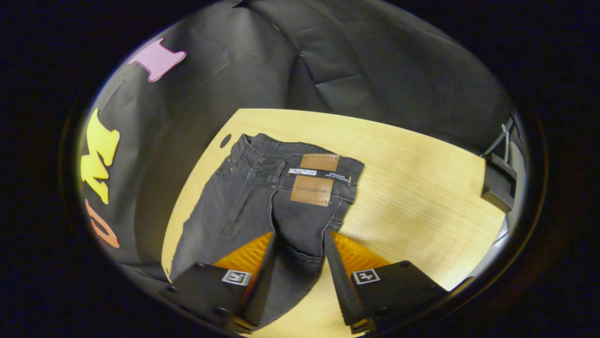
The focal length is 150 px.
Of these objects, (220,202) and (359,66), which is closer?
(220,202)

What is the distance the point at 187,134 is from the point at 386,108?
3.039ft

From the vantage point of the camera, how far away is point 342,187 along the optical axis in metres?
0.155

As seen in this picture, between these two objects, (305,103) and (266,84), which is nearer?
(266,84)

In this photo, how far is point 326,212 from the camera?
0.150m

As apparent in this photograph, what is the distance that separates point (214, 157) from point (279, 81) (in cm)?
42.8

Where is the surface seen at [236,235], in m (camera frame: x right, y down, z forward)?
(-0.091, 0.101, 0.182)

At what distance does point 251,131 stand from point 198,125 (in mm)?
284

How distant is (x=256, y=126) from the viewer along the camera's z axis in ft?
1.152

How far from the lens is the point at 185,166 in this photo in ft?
1.520

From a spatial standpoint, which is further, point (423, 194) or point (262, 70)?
point (262, 70)

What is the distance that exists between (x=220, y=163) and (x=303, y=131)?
259mm

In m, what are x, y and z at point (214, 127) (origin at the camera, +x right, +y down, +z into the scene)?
(-0.340, -0.202, 0.500)

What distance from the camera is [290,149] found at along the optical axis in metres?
0.215

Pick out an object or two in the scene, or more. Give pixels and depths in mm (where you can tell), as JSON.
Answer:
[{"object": "table", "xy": [412, 188], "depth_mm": 125}, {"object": "waist", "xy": [296, 159]}, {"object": "black wall", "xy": [328, 56]}, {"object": "jeans", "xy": [262, 206], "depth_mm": 184}]

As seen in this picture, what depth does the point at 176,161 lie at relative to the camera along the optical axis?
0.425 meters

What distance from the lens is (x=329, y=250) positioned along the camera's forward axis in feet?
0.346

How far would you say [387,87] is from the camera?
1.678ft
